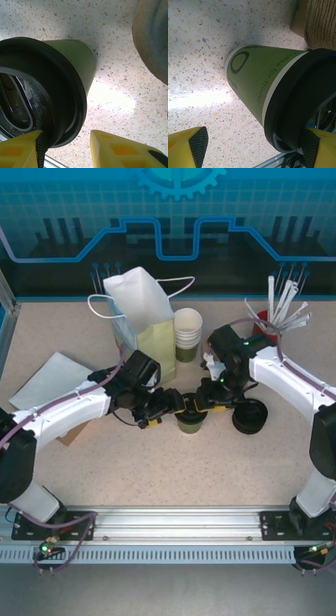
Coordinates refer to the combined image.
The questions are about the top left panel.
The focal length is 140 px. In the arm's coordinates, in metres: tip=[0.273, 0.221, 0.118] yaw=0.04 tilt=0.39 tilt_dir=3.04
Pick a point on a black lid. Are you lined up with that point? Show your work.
Black lid: pixel (22, 101)
Spot straight below the gripper: (66, 136)
Error right in the image ≈ -0.024 m
Error up in the image ≈ 0.028 m
Image right, in the arm's axes = (cos(yaw), sin(yaw)) = (cos(0.04), sin(0.04)) = (0.999, 0.040)
Image up, in the arm's axes = (-sin(yaw), cos(yaw)) = (-0.040, 0.999)
Move = error right · image right + error up · image up = -0.024 · (0.999, 0.040) + 0.028 · (-0.040, 0.999) = (-0.025, 0.027) m
Goal = tip + move = (0.273, 0.221) + (-0.025, 0.027) = (0.248, 0.248) m
Distance to move = √((-0.025)² + 0.027²) = 0.037 m
Lined up (within 0.02 m)? 0.037 ≥ 0.02, so no
